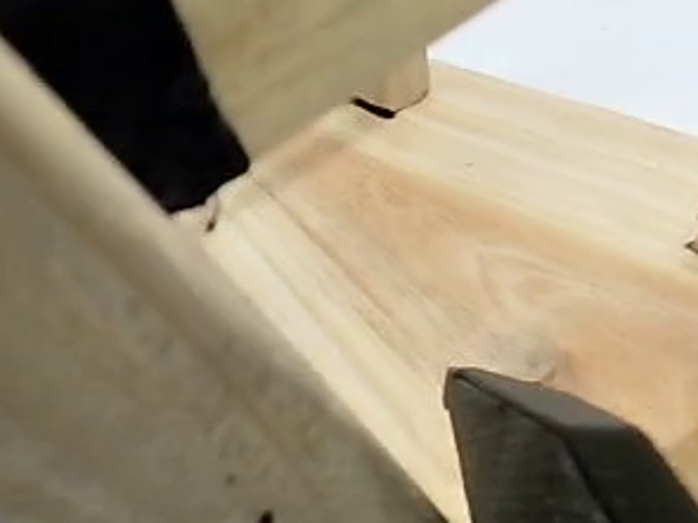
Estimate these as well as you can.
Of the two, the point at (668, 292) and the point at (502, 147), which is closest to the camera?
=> The point at (668, 292).
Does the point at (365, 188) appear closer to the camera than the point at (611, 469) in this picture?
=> No.
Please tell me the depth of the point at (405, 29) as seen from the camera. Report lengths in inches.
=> 2.8 inches.
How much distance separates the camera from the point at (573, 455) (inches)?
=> 2.9 inches.
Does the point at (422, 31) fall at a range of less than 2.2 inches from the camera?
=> No.
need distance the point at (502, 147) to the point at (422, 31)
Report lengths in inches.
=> 7.2 inches.
